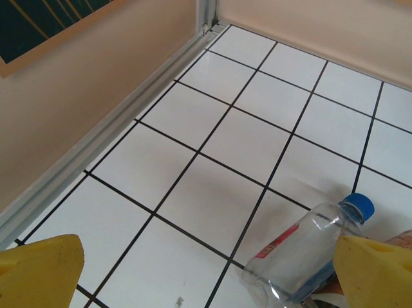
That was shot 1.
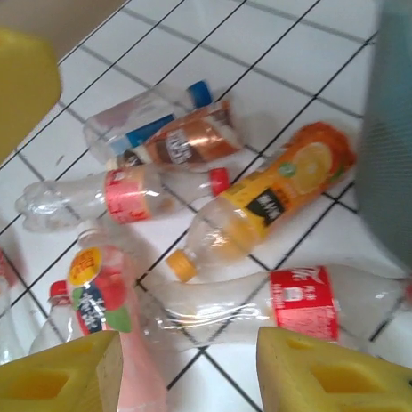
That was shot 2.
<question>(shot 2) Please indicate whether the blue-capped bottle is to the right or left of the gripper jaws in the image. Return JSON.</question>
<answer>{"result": "left"}</answer>
